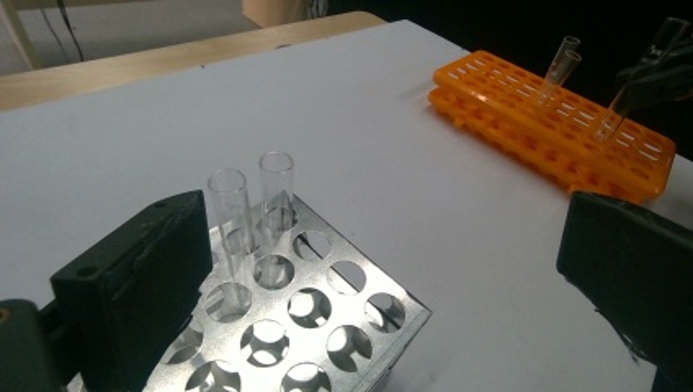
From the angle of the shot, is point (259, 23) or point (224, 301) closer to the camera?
point (224, 301)

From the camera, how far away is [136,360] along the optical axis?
0.062 metres

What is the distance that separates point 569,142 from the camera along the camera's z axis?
0.339 meters

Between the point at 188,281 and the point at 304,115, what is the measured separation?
0.317 meters

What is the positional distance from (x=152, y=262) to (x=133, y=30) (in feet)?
7.165

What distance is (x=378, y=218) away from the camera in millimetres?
293

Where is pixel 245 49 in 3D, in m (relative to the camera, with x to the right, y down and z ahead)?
(-0.139, -0.205, 0.497)

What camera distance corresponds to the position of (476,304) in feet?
0.821

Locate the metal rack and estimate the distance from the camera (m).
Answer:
(303, 325), 0.152 m

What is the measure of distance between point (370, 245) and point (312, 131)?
145 mm

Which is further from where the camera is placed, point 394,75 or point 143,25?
point 143,25

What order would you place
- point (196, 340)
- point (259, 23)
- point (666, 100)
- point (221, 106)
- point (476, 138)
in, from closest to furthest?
point (196, 340), point (666, 100), point (221, 106), point (476, 138), point (259, 23)

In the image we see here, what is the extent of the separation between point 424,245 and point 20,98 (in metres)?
0.413

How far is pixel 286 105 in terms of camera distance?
0.385 meters

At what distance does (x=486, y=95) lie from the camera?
374 mm

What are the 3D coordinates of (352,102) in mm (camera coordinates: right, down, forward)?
(9, -108, 412)

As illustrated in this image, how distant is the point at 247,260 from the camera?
0.162 metres

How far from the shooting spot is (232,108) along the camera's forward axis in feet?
1.198
